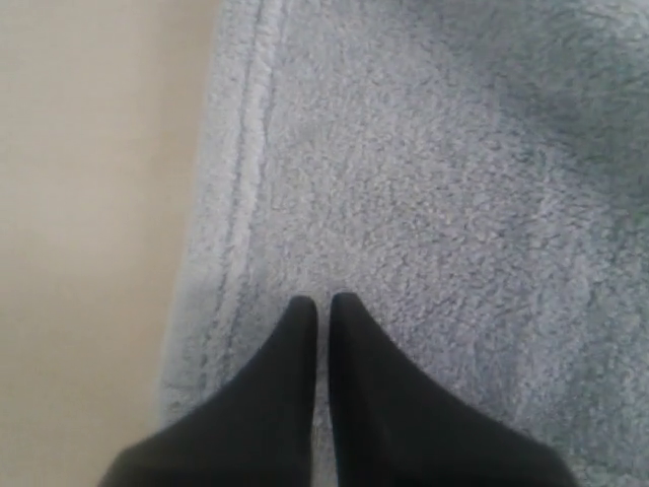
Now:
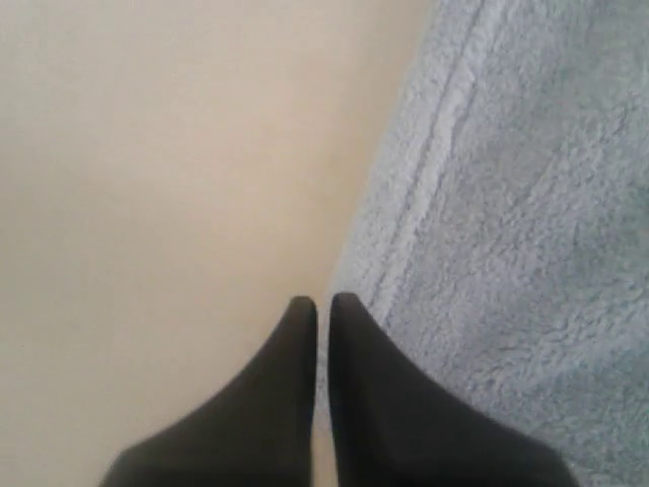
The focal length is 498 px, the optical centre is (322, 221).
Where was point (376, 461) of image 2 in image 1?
on the gripper
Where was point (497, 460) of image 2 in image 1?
on the gripper
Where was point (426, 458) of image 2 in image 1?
on the gripper
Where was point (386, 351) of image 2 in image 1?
on the gripper
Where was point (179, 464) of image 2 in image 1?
on the gripper
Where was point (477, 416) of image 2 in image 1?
on the gripper
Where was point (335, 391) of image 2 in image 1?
on the gripper
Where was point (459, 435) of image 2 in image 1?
on the gripper
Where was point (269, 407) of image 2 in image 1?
on the gripper
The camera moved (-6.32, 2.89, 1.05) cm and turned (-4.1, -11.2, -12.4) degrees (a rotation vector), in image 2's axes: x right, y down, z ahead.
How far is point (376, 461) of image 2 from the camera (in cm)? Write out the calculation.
Match in image 1: it moves with the camera, so can't triangulate
Estimated depth ≈ 5.5 cm
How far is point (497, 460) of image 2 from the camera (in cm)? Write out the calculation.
Match in image 1: it moves with the camera, so can't triangulate
Estimated depth ≈ 5.4 cm
